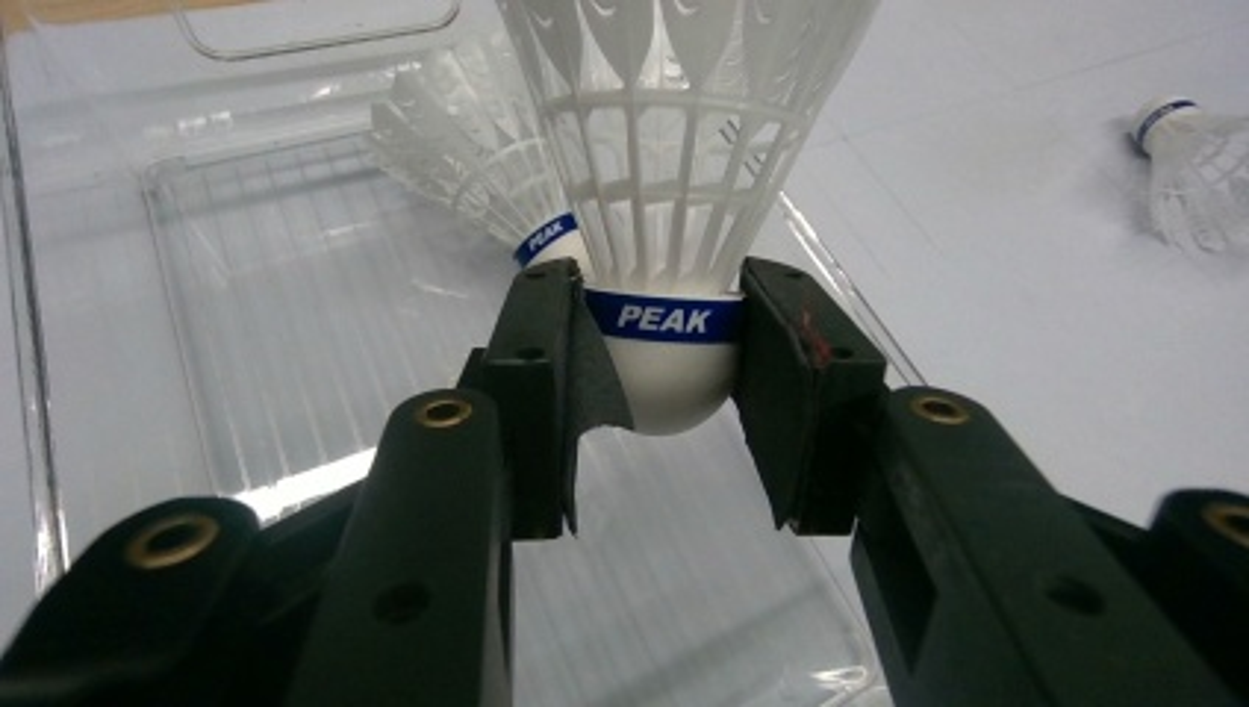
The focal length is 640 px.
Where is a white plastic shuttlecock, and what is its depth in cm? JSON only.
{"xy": [1194, 142], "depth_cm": 29.2}
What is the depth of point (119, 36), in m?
0.251
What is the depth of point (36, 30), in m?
0.245
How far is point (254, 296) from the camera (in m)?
0.207
